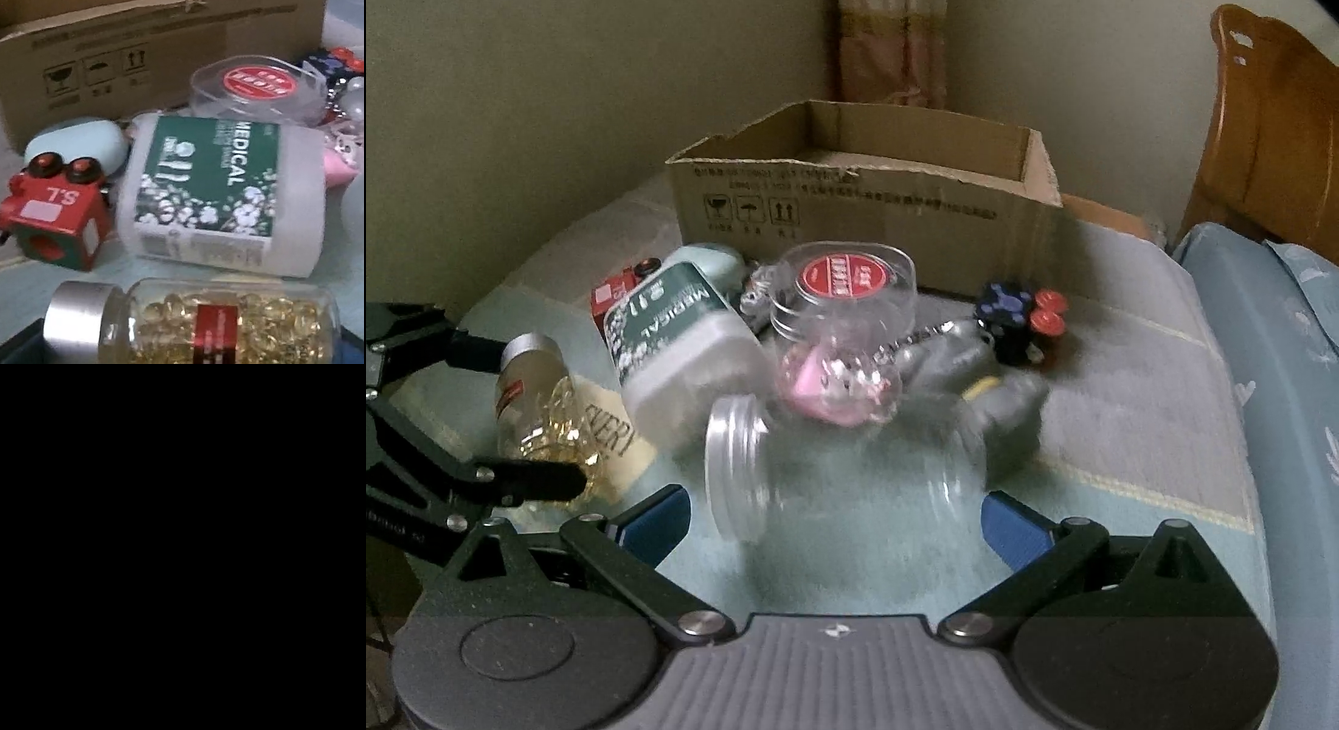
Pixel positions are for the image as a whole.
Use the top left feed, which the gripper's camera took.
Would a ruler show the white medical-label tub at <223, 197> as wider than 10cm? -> No.
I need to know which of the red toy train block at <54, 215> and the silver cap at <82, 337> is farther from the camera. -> The red toy train block.
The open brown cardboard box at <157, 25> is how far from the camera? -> Roughly 24.8cm.
